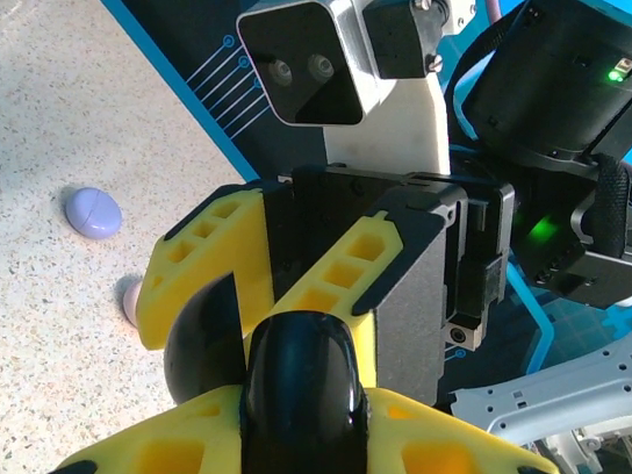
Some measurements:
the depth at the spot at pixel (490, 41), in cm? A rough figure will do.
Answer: In camera coordinates, the spot at pixel (490, 41) has a depth of 20 centimeters.
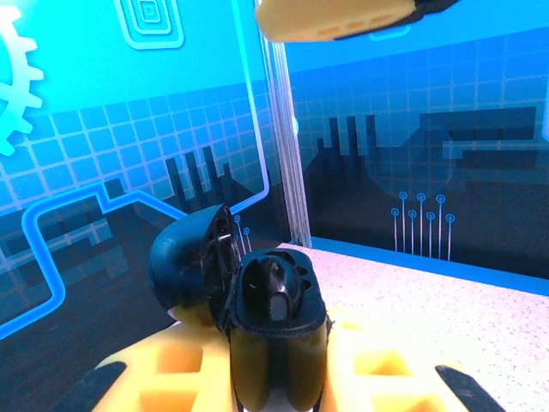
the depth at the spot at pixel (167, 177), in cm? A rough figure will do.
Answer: In camera coordinates, the spot at pixel (167, 177) has a depth of 60 centimeters.
